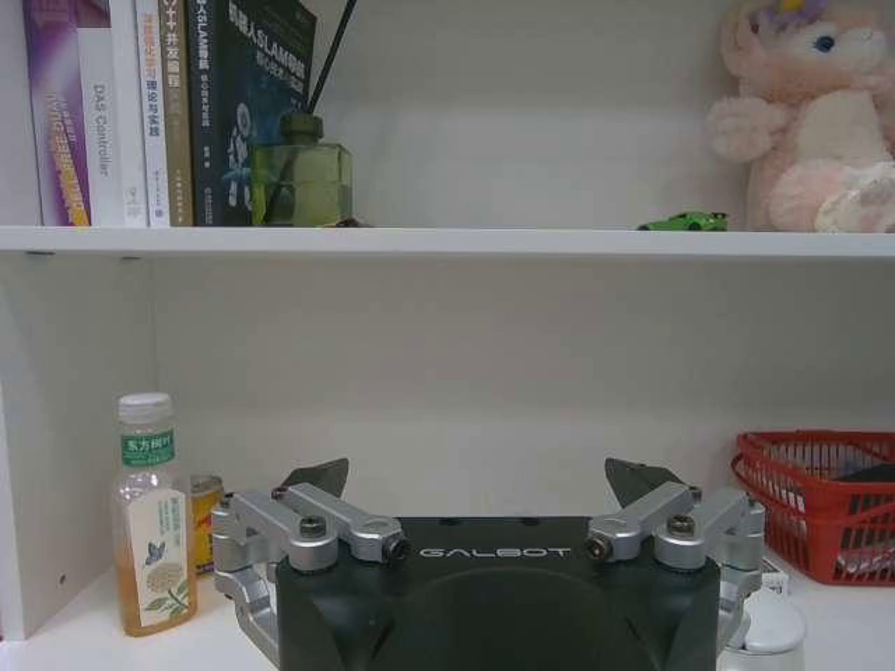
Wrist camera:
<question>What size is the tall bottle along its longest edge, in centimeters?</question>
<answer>20.9 cm</answer>
